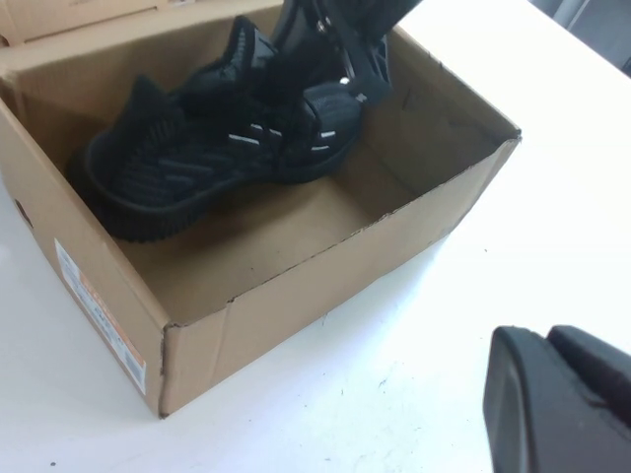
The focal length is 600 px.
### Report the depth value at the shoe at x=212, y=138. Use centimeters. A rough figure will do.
43 cm

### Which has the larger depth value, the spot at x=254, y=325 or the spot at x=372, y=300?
the spot at x=372, y=300

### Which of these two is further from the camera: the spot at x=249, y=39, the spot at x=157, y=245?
the spot at x=157, y=245

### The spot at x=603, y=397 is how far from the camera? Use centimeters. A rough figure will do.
9 cm

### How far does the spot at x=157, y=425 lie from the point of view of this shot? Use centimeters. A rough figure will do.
40 cm

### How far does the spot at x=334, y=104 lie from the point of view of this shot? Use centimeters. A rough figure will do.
45 cm

